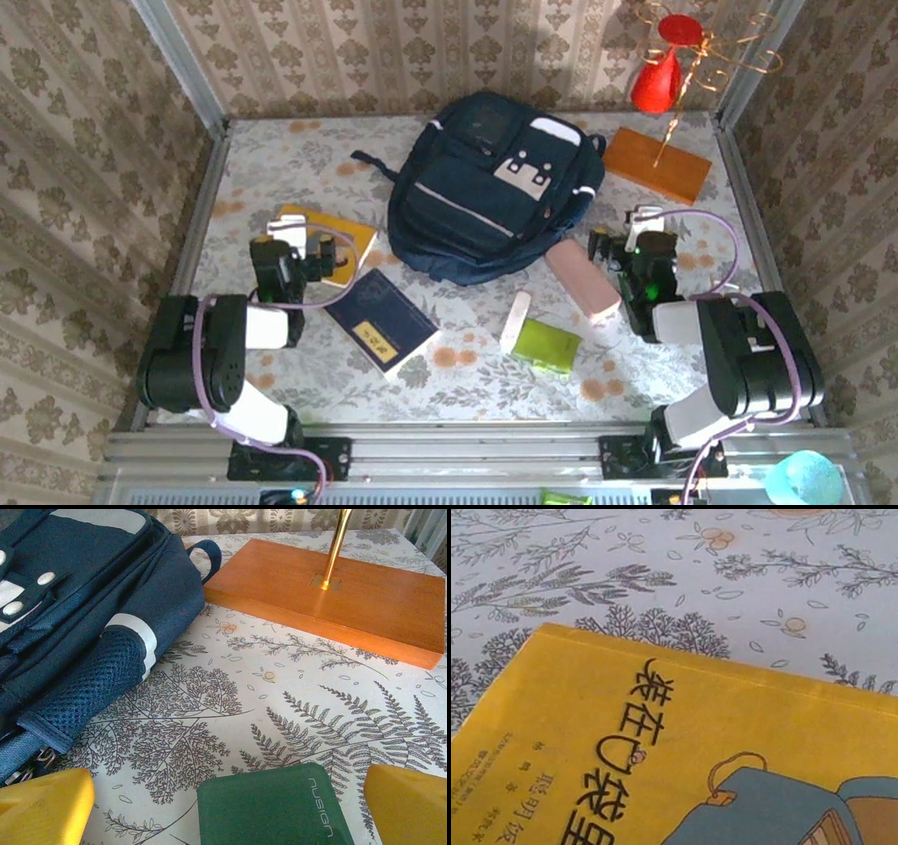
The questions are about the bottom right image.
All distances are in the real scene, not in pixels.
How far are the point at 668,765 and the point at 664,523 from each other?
0.490ft

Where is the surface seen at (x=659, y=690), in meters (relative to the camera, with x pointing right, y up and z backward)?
(-0.006, -0.004, -0.187)

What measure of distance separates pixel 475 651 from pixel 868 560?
17.5 cm

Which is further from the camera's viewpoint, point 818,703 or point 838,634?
point 838,634

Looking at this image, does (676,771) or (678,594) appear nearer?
(676,771)

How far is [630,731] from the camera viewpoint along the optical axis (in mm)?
176

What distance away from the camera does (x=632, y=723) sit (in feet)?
0.585

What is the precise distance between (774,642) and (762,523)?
0.257ft

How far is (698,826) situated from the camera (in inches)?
6.02

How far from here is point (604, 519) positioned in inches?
11.03

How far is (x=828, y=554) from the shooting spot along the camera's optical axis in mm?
244

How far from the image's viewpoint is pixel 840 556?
0.793ft

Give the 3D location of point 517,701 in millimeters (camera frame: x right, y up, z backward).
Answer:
(-57, -9, -189)

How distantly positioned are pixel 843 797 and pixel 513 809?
97 millimetres

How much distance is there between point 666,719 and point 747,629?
0.201 feet

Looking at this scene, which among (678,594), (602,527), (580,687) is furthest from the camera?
(602,527)

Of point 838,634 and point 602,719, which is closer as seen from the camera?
point 602,719

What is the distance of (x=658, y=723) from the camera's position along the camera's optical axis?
0.177 meters

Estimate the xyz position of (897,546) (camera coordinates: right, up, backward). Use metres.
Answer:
(0.097, 0.057, -0.242)

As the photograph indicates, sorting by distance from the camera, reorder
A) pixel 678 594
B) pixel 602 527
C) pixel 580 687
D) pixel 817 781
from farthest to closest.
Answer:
1. pixel 602 527
2. pixel 678 594
3. pixel 580 687
4. pixel 817 781

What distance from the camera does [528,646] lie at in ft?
0.675

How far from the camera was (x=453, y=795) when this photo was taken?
6.49 inches

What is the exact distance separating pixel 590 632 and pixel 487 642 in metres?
0.054
